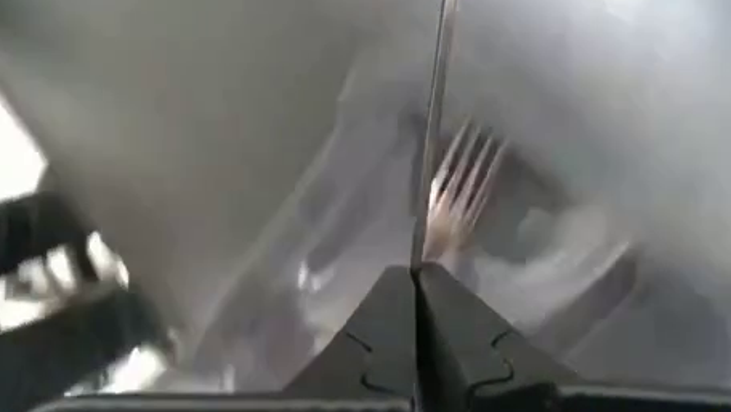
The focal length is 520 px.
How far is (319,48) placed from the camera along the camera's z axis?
24.5 cm

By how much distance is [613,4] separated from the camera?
0.20 m

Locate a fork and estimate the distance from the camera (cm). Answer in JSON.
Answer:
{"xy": [464, 183], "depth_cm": 23.5}

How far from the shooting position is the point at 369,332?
7.4cm

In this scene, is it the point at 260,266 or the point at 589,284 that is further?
the point at 260,266

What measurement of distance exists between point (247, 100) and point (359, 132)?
62 mm

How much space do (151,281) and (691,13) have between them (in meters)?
0.29

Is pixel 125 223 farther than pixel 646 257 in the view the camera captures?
Yes

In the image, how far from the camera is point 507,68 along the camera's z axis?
22.1 cm

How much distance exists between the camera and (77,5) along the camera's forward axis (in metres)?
0.28

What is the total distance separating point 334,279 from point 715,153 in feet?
0.57

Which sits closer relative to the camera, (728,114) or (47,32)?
(728,114)

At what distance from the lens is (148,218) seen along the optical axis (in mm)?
293

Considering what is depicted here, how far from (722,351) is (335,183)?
179 mm

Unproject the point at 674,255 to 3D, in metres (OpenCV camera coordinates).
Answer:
(0.125, 0.020, 0.213)

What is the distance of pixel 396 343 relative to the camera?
72mm

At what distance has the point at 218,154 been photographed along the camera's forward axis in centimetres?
27.2

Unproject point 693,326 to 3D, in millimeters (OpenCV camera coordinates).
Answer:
(134, 49, 216)
